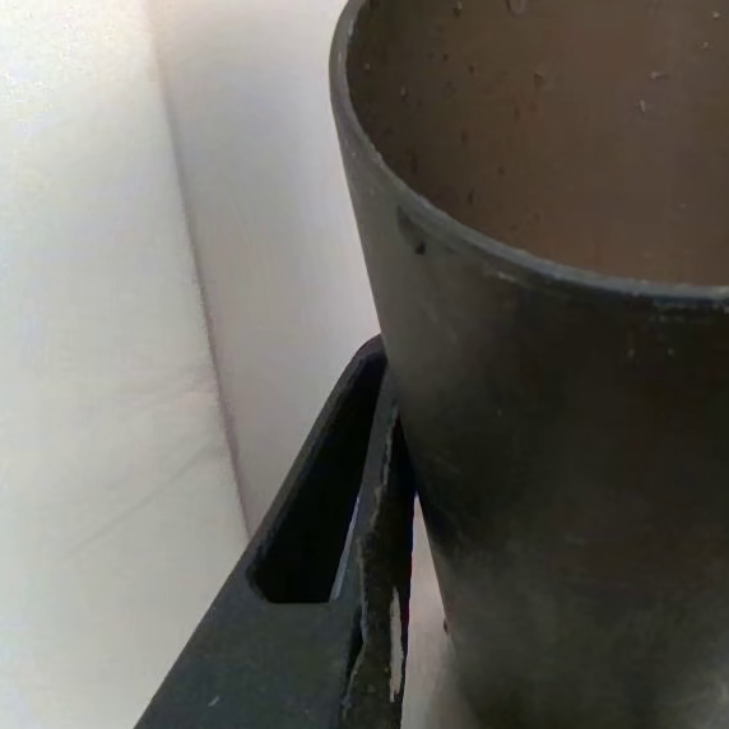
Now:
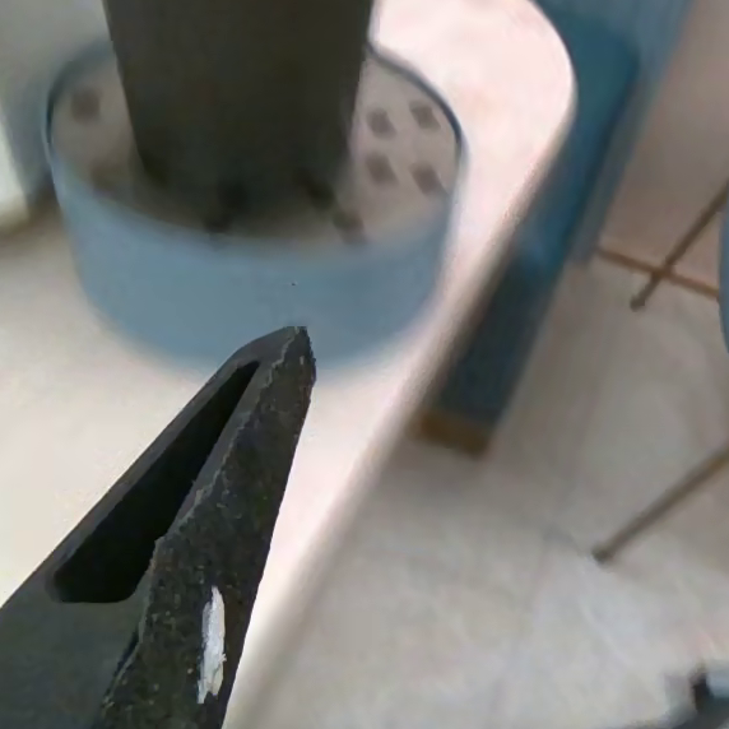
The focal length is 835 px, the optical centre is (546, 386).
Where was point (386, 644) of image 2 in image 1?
out of view
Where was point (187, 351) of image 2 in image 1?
out of view
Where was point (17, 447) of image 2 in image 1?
out of view
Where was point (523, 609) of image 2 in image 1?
out of view
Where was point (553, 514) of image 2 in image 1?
out of view
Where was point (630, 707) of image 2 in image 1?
out of view
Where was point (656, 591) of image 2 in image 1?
out of view
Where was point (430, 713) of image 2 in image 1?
out of view
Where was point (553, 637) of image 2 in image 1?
out of view
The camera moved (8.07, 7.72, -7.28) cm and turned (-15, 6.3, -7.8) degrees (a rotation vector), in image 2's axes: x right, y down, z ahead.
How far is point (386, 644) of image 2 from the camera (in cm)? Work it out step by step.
In image 1: out of view, so can't triangulate
Depth ≈ 107.0 cm
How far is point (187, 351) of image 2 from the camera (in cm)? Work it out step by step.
In image 1: out of view, so can't triangulate
Depth ≈ 26.2 cm
